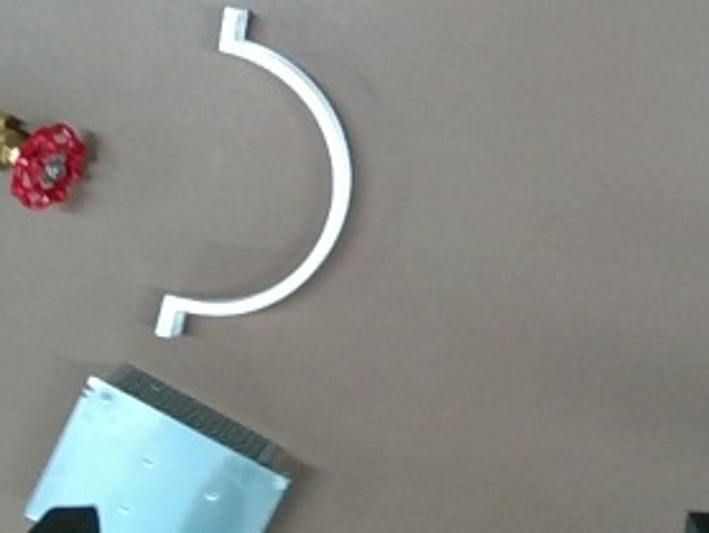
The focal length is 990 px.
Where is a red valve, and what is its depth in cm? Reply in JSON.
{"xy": [47, 169], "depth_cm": 56.4}
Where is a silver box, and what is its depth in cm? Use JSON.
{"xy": [182, 485], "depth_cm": 57.8}
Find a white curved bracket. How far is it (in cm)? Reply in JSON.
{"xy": [233, 29], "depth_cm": 56.4}
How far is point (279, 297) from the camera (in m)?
0.581
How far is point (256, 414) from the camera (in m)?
0.609
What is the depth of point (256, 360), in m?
0.606
